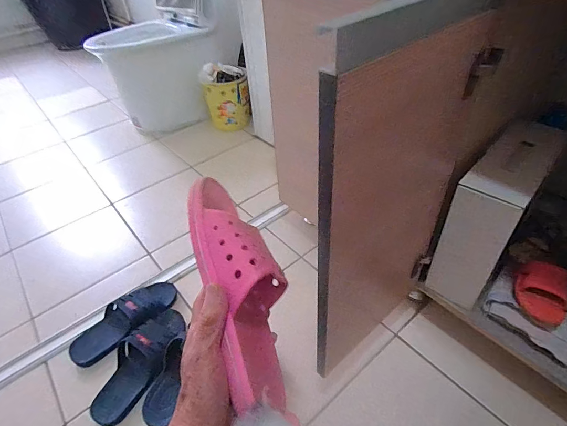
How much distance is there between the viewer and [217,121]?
1.60 metres

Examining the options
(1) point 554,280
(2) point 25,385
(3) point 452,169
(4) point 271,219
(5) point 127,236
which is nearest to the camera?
(3) point 452,169

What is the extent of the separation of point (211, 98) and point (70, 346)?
1085 millimetres

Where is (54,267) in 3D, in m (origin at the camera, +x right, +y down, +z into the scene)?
(-0.805, 0.191, 1.220)

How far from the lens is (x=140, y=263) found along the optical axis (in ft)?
3.48

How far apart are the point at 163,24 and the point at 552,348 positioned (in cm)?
169.8

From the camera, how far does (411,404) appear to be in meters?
0.72

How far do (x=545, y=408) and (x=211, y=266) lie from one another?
29.87 inches

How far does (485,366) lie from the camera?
0.75m

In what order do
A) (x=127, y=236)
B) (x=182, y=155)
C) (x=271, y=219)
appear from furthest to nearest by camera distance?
(x=182, y=155) → (x=127, y=236) → (x=271, y=219)

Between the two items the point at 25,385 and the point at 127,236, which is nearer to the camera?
the point at 25,385

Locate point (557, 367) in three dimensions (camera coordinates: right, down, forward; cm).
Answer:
(48.7, 27.3, 61.6)

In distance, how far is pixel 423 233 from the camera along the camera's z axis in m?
0.64

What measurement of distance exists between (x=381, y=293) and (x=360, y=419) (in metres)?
0.27

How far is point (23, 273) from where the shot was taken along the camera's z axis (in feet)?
3.76

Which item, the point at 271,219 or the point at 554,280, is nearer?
the point at 554,280

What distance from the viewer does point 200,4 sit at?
56.50 inches

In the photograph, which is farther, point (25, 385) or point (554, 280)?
point (25, 385)

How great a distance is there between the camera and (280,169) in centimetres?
101.1

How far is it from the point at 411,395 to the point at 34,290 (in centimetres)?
119.3

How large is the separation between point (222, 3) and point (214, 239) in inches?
56.99

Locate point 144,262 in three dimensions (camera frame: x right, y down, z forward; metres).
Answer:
(-0.429, 0.153, 1.072)

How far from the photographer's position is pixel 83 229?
1.34m
